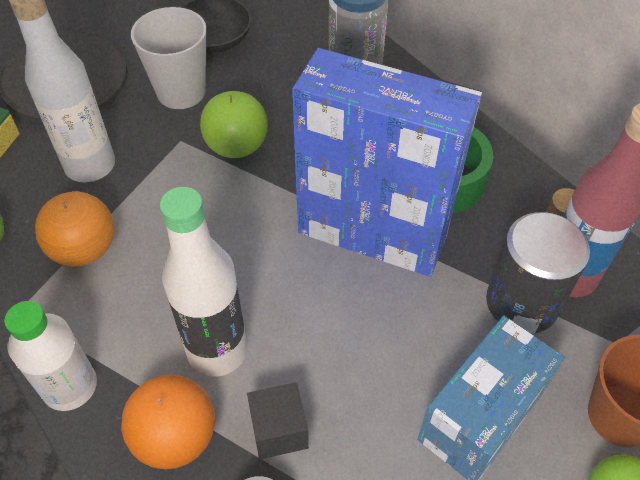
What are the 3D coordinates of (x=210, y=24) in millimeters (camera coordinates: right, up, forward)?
(-150, 295, 999)

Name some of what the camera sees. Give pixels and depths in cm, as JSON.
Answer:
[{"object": "bottle", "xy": [49, 356], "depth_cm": 60.6}]

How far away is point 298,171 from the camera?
0.71 metres

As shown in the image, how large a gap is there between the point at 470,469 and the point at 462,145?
0.28 meters

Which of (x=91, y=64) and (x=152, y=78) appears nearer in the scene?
(x=152, y=78)

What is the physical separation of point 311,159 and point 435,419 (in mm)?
262

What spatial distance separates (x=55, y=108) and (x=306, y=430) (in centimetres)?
41.2

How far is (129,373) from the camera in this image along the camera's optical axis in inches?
27.65

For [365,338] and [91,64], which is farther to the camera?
[91,64]

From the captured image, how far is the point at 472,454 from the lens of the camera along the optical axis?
60.1 centimetres

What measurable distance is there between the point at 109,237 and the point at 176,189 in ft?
0.80

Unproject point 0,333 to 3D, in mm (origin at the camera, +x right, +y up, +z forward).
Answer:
(-318, -93, 728)

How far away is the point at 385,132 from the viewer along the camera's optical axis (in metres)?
0.62

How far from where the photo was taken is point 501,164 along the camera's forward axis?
0.86m

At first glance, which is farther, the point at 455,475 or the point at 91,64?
the point at 91,64

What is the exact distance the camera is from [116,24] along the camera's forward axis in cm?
100.4

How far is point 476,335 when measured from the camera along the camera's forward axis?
2.384ft

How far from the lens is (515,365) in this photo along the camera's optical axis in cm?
62.3
